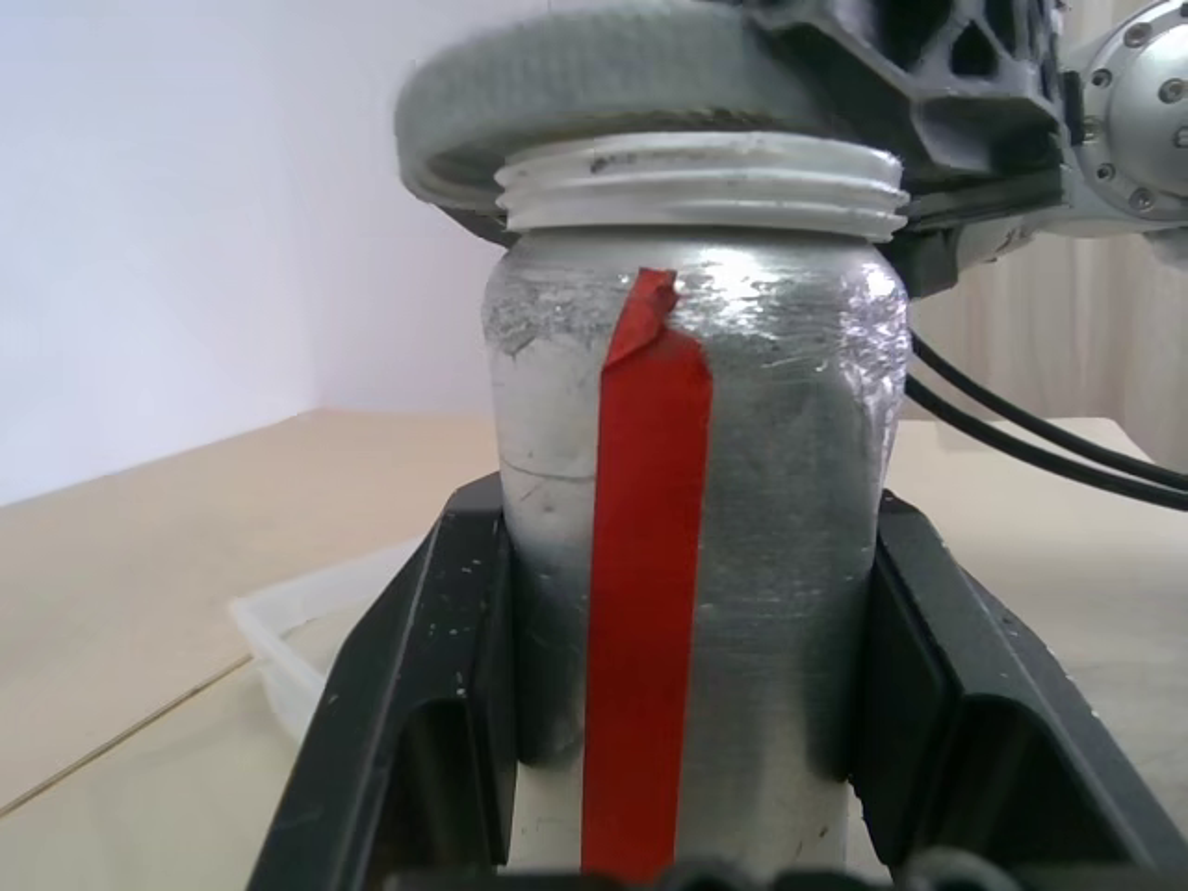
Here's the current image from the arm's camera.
Looking at the picture, what's the actual width of the jar? A rough figure will do. Reply in plain English. -> It measures about 36 millimetres.
Need depth of the jar from the camera. A rough figure will do. Reply in plain English. -> Close to 63 millimetres.
How long is the jar? A rough figure will do. Reply in plain English. -> It measures roughly 68 millimetres.
